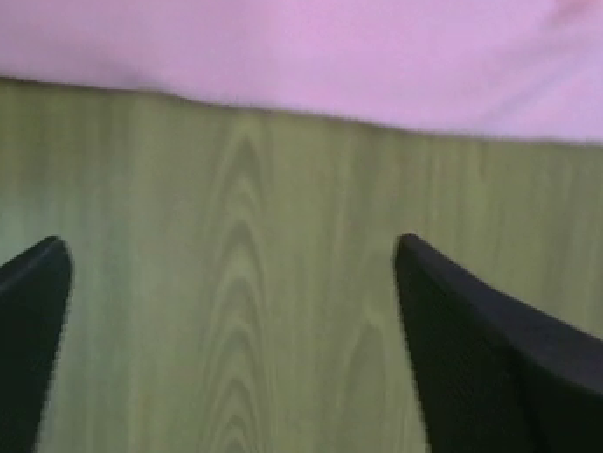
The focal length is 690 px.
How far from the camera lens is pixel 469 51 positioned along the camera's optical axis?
0.951ft

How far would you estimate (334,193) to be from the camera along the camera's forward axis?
0.27 metres

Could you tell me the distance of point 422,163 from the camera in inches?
11.53

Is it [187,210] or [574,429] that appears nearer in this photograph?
[574,429]

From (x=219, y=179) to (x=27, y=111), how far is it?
2.71 inches

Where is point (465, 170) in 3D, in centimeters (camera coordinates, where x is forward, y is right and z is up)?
(31.3, 7.3, 2.5)

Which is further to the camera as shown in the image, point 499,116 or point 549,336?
point 499,116

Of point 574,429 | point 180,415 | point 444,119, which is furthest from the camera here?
point 444,119

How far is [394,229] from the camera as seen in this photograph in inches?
11.57

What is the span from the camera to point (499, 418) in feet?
0.30

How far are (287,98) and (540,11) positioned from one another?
0.478 ft

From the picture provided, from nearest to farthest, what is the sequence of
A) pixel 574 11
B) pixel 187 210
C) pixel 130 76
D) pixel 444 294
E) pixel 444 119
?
1. pixel 444 294
2. pixel 130 76
3. pixel 187 210
4. pixel 444 119
5. pixel 574 11

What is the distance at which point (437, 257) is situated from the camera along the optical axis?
13.2cm

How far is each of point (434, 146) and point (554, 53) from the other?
0.08 metres

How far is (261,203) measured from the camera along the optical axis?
245 mm

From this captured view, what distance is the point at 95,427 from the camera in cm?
22.7

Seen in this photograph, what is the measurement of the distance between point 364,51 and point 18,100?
127 mm

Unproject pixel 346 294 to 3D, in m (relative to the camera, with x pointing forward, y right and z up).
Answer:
(0.286, 0.018, -0.027)

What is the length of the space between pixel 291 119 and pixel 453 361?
0.14 m

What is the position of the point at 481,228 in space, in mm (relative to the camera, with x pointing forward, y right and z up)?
(333, 84, 0)

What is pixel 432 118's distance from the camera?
28.8cm

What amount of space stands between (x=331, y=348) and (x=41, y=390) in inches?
6.76
